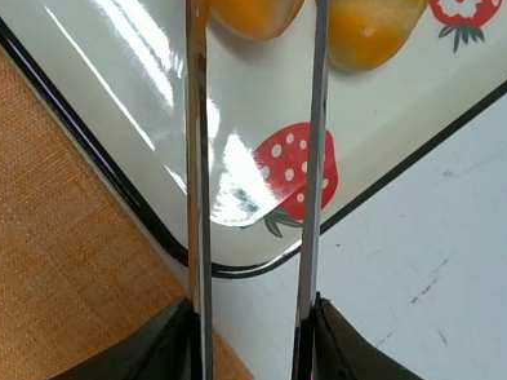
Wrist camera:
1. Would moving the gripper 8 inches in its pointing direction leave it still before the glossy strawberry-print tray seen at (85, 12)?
no
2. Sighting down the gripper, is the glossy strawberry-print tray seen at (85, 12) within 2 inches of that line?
no
